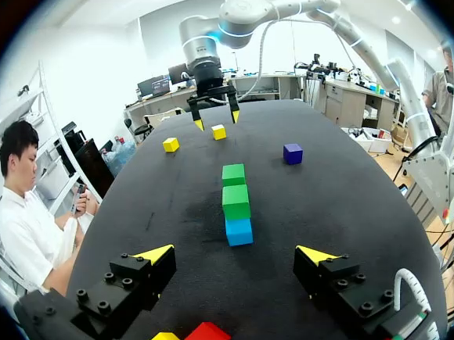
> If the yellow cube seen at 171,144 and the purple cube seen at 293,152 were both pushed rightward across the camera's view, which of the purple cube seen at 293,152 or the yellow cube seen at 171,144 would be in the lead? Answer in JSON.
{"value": "the purple cube"}
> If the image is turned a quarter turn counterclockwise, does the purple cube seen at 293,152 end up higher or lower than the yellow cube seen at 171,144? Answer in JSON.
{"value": "higher"}
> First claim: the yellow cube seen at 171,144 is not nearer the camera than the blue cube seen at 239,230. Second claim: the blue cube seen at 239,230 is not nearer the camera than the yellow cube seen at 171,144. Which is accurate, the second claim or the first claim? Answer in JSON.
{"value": "the first claim"}
